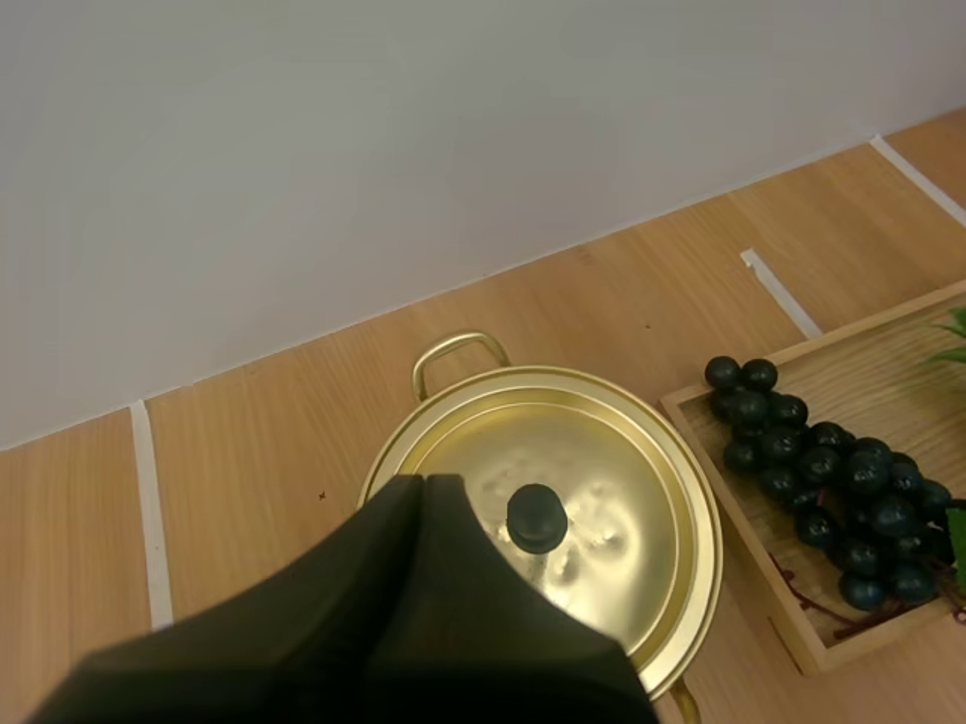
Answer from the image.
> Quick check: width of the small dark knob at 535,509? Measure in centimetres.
2.5
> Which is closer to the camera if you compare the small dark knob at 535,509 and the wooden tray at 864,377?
small dark knob
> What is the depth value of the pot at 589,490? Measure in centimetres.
28.1
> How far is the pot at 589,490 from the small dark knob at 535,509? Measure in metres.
0.040
